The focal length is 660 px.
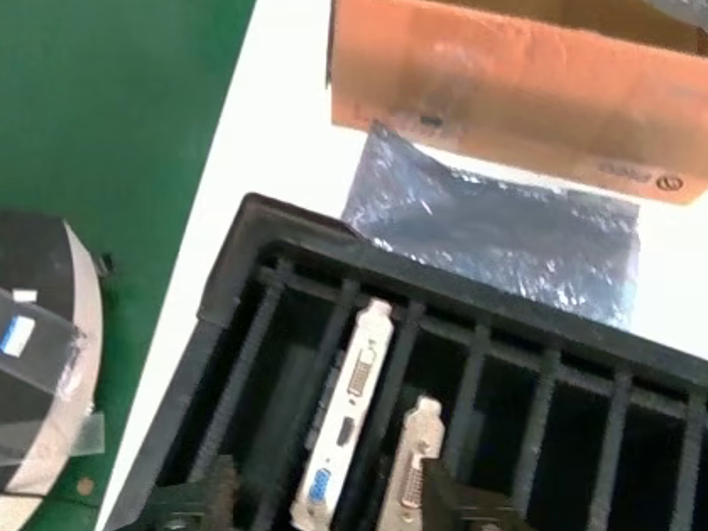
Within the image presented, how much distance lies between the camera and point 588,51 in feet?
1.420

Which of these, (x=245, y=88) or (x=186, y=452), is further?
(x=245, y=88)

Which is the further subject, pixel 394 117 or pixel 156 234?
pixel 156 234

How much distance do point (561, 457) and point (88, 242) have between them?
3.624 feet

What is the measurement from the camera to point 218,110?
141.9cm

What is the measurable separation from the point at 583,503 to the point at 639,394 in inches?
2.70

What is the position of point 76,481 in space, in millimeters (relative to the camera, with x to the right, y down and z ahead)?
(-462, 360, 1081)

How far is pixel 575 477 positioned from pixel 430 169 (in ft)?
0.855

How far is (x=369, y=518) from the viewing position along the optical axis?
0.324 meters

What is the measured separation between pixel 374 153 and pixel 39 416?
64.7 cm

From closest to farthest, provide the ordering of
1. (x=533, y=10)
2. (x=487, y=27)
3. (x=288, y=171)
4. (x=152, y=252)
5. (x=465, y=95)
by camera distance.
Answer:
(x=487, y=27) → (x=465, y=95) → (x=288, y=171) → (x=533, y=10) → (x=152, y=252)

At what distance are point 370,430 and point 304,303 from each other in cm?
8.8

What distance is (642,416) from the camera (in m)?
0.381

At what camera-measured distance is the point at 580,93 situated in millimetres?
471

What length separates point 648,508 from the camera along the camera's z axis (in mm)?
386

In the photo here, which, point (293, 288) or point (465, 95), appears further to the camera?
point (465, 95)

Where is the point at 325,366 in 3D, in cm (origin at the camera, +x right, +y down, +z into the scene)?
(-1.6, 5.4, 36.3)

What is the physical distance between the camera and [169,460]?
32.9 cm

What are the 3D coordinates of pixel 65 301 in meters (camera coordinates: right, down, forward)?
(-0.432, 0.055, 0.958)

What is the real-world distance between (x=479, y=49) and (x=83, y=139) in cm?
113.8

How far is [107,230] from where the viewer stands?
1296 mm

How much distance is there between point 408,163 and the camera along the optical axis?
545 millimetres

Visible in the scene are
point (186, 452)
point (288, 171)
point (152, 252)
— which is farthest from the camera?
point (152, 252)
